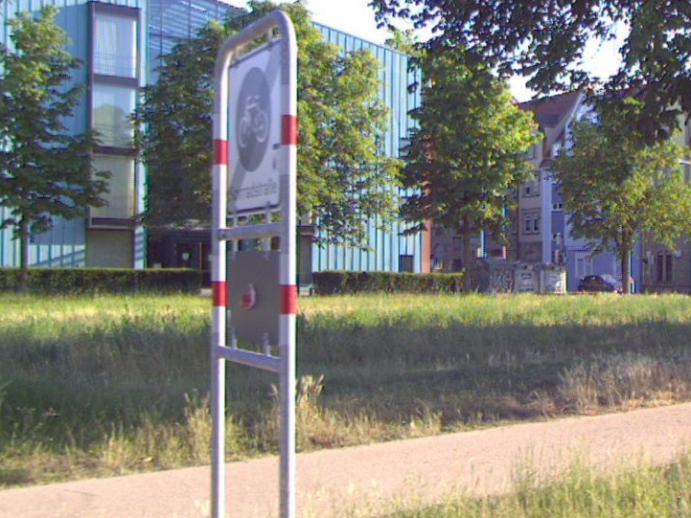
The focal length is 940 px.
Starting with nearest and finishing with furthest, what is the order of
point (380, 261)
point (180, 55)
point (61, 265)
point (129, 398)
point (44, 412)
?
1. point (44, 412)
2. point (129, 398)
3. point (180, 55)
4. point (61, 265)
5. point (380, 261)

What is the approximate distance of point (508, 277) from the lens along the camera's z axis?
134 ft

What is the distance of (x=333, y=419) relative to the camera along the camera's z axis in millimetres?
7672

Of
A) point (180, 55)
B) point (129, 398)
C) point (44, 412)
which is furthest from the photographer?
point (180, 55)

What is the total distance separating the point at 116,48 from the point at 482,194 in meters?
19.2

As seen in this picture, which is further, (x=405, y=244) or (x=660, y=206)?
(x=405, y=244)

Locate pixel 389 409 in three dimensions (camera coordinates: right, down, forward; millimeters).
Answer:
(400, 1248, 8146)

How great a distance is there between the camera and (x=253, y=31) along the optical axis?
11.6 feet

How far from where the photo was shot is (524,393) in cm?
896

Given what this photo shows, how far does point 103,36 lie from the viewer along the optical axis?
46.0m

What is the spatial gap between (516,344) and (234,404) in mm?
6736

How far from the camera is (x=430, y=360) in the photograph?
12191 mm

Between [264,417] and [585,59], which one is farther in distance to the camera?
[585,59]

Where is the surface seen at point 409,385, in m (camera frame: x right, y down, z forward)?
(0.64, 1.17, 9.13)

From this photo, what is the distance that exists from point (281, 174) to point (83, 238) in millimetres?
44476

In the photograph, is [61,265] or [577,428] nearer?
[577,428]

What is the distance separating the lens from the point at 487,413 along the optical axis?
8257mm

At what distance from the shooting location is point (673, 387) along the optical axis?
9484mm

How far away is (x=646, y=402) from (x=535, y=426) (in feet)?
5.85

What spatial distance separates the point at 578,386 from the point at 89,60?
133ft

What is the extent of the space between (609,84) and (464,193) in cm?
2413

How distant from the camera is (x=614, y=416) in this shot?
26.2 ft

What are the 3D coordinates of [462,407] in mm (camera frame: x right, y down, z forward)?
(1065, 1281, 8439)
